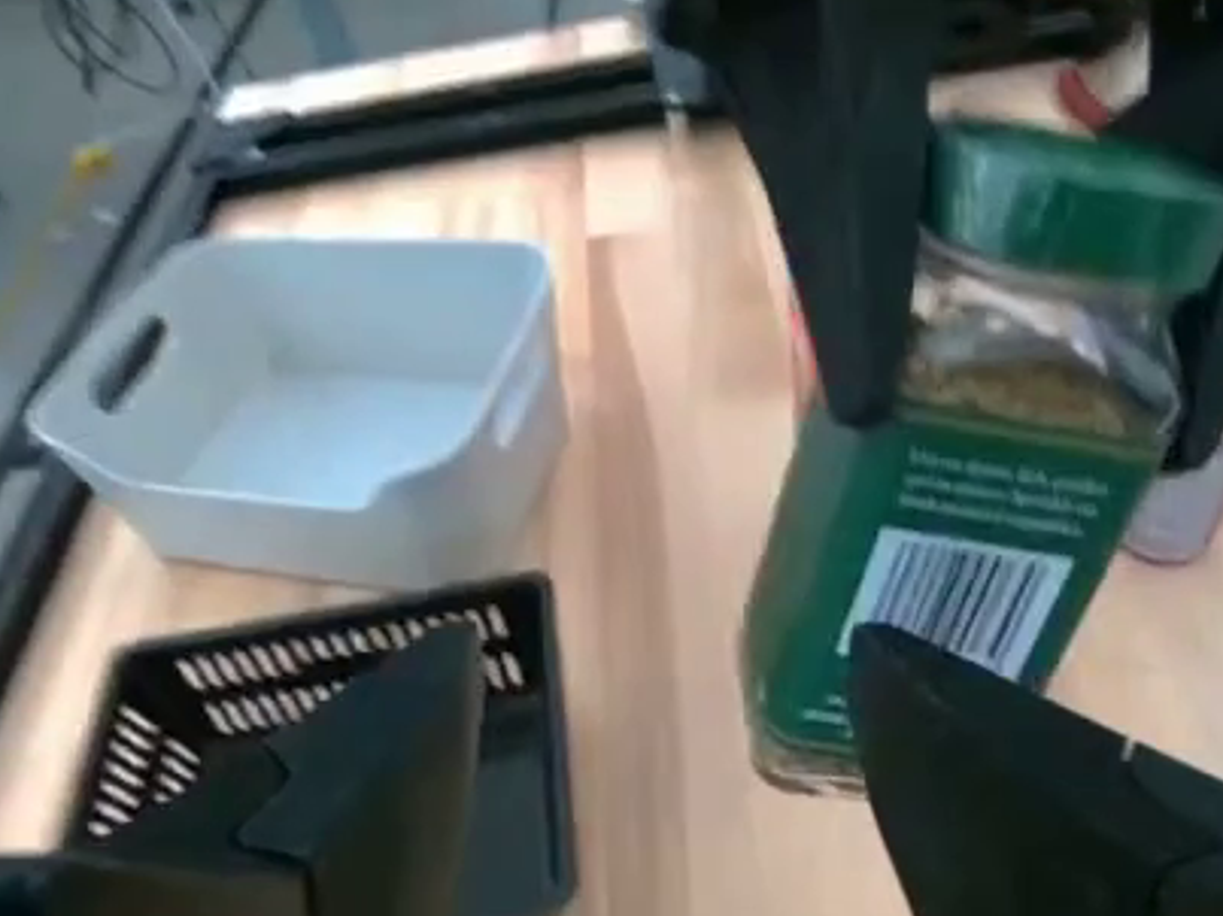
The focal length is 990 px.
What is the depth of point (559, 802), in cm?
27.0
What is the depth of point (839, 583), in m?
0.145
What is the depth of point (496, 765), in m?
0.341
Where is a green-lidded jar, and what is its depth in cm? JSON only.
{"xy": [954, 508], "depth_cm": 13.7}
